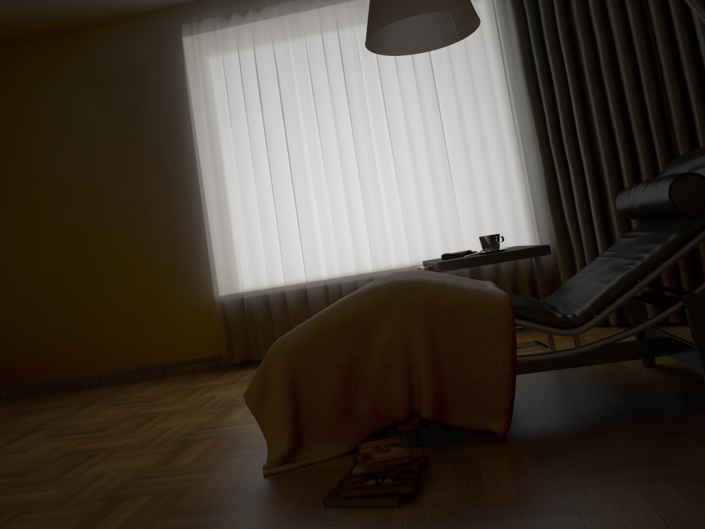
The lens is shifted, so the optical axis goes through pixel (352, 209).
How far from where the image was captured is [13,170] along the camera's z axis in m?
4.26

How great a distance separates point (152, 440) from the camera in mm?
2452

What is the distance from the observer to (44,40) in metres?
4.27

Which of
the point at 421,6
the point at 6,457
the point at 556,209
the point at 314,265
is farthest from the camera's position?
the point at 314,265

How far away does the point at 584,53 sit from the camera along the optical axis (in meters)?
3.28

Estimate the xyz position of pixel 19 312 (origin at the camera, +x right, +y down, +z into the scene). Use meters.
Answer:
(-2.30, 0.71, 4.20)

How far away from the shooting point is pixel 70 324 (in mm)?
4143

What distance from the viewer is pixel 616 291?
1.85m

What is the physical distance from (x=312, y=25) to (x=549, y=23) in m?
1.46

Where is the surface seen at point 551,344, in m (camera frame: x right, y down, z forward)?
(0.94, 0.64, 2.88)

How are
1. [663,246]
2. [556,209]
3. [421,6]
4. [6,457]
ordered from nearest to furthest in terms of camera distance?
1. [663,246]
2. [421,6]
3. [6,457]
4. [556,209]

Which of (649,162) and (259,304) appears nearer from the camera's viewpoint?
(649,162)

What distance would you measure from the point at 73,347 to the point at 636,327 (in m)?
3.63

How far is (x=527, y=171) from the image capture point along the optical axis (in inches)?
144

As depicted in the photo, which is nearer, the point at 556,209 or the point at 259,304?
the point at 556,209

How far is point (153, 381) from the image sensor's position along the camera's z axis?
396 centimetres

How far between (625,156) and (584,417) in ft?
5.59

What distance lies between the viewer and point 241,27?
13.1 feet

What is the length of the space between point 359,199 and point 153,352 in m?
1.72

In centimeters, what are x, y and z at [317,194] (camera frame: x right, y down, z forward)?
(-22, -10, 385)

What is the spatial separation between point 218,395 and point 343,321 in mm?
1509

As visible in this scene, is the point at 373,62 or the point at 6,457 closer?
the point at 6,457

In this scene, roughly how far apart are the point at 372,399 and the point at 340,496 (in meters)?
0.42
